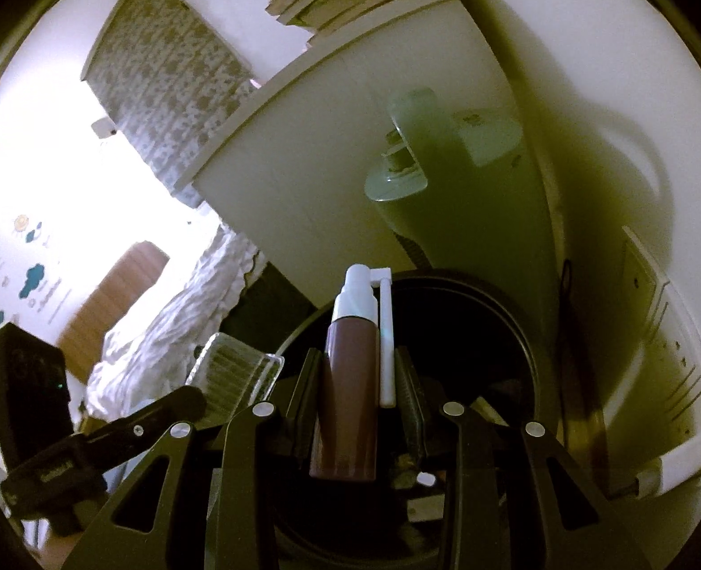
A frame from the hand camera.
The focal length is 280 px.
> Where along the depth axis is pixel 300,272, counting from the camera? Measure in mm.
591 millimetres
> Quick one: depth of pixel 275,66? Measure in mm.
1157 millimetres
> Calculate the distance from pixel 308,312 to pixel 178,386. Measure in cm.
53.2 centimetres
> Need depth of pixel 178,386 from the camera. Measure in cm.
57.0 centimetres
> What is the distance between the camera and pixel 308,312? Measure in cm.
99.1 centimetres
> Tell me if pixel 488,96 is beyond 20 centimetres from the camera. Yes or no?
Yes
